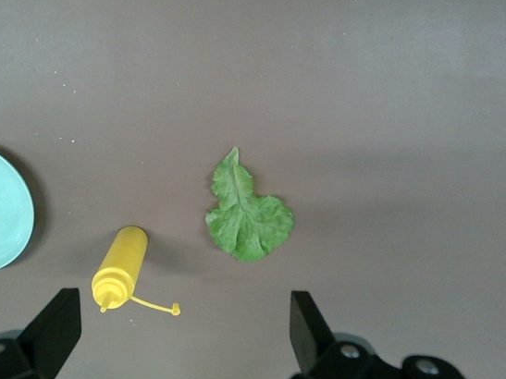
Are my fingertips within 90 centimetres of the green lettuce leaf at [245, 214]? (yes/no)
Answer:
yes
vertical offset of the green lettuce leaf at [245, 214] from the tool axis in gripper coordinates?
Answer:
down 4.9 centimetres
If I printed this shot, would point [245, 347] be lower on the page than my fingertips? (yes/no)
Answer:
yes
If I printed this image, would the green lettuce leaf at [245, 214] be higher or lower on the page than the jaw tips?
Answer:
higher
